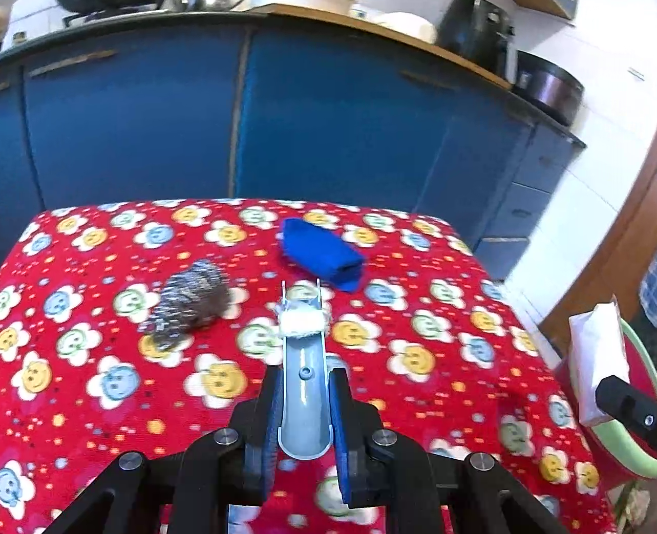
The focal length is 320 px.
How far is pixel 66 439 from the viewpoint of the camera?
123 mm

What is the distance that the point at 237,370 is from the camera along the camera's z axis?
197mm

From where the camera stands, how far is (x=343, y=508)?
0.462 ft

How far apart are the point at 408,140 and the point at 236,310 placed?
57.6 cm

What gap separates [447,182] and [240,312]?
722 millimetres

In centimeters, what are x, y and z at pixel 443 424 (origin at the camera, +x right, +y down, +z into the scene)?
(8.4, 11.0, 19.5)

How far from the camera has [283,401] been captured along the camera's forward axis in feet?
0.35

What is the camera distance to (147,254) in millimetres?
260

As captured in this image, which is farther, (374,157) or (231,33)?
(374,157)

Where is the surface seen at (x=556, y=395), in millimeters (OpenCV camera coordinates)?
(226, 117, 229)

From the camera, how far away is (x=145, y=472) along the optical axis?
0.179 ft

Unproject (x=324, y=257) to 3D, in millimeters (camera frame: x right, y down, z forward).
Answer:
(-3, -8, 262)

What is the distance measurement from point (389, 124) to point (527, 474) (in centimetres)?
62.8

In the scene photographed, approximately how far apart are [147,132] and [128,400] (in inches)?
17.52

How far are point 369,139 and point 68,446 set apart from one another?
2.182 ft

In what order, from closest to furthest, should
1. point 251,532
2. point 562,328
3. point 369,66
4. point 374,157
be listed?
point 251,532, point 369,66, point 374,157, point 562,328

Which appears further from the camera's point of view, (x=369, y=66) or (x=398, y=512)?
(x=369, y=66)

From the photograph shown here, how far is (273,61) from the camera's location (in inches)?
17.17

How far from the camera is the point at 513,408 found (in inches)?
8.44

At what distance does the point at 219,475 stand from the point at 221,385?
137 millimetres

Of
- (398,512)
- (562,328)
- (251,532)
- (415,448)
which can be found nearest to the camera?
(398,512)

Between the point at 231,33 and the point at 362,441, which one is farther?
the point at 231,33

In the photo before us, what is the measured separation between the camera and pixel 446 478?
0.209ft
